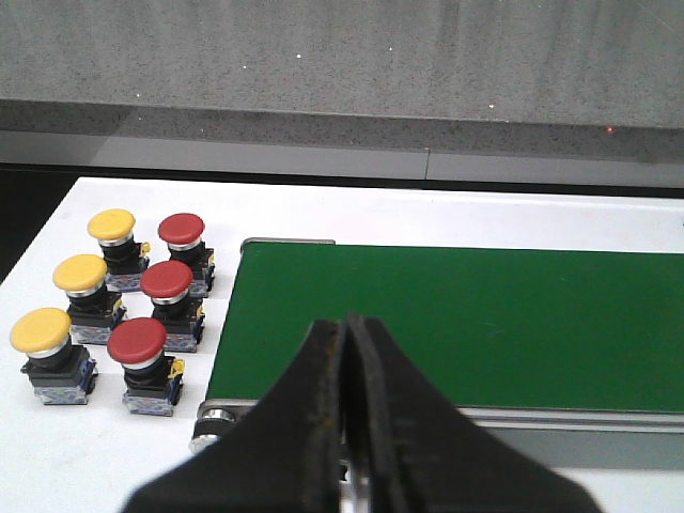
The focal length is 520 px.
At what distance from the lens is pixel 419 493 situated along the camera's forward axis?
58 millimetres

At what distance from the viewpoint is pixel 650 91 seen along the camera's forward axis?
24.28 inches

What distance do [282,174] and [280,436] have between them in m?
0.569

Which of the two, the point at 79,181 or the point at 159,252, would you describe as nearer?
the point at 159,252

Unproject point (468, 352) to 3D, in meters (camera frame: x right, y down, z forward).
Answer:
(0.085, 0.081, 0.357)

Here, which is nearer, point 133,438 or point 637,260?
point 133,438

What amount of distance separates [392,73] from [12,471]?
0.541 metres

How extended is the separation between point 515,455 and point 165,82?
0.620 m

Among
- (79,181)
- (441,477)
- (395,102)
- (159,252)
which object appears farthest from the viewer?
(79,181)

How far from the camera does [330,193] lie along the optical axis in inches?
24.19

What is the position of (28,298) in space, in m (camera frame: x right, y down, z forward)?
(-0.287, 0.060, 0.482)

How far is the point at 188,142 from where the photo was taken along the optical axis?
23.59 inches

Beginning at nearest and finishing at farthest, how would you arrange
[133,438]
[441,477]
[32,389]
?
[441,477]
[133,438]
[32,389]

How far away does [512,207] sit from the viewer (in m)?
0.599

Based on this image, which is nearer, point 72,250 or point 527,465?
point 527,465

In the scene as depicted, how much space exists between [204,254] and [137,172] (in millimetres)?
226

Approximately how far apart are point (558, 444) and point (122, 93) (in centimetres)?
54.1

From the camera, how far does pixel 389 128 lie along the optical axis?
571 millimetres

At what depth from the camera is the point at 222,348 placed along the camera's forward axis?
35.8 centimetres

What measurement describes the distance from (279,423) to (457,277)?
1.161 ft

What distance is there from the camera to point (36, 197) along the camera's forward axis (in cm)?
66.6

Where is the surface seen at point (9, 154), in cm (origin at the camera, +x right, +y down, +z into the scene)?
(-39.5, -9.3, 62.5)

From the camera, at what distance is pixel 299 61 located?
66.5 centimetres
